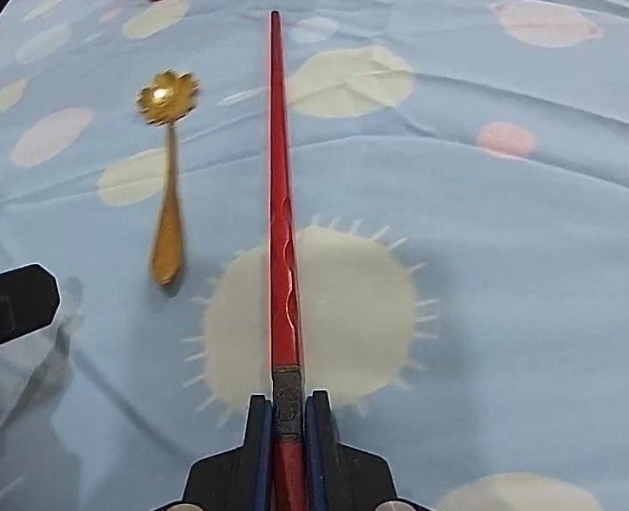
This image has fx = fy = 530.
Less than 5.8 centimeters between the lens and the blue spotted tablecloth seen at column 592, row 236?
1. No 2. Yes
1.
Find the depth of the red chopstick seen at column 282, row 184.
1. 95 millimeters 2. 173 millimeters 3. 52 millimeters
2.
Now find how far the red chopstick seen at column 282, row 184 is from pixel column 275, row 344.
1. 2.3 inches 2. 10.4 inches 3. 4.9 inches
1.
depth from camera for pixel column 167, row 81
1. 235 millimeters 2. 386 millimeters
1.
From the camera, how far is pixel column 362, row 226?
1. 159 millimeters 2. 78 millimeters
1.
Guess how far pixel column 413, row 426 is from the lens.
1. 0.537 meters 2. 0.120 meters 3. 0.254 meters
2.
